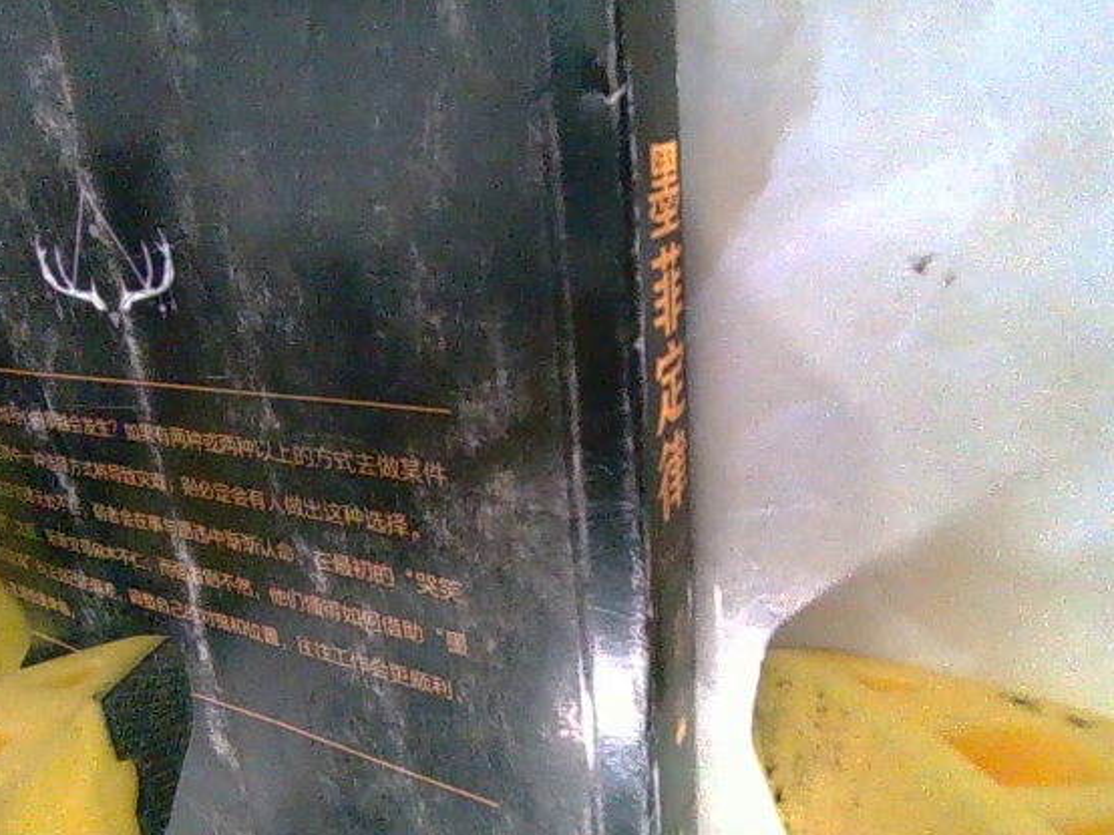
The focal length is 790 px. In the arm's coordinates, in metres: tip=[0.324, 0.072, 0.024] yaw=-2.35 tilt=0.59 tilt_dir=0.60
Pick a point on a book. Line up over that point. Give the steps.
Book: pixel (401, 544)
Where the gripper would land: (476, 675)
Error right in the image ≈ -0.008 m
Error up in the image ≈ 0.016 m
Image right, in the arm's axes = (cos(yaw), sin(yaw)) = (cos(-2.35), sin(-2.35)) = (-0.703, -0.711)
Image up, in the arm's axes = (-sin(yaw), cos(yaw)) = (0.711, -0.703)
Move = error right * image right + error up * image up = -0.008 * (-0.703, -0.711) + 0.016 * (0.711, -0.703) = (0.017, -0.006) m
New position = tip + move = (0.324, 0.072) + (0.017, -0.006) = (0.341, 0.066) m
Distance to move = sqrt(0.017^2 + (-0.006)^2) = 0.018 m
Lined up to begin with (within 0.02 m)? 0.018 < 0.02, so yes
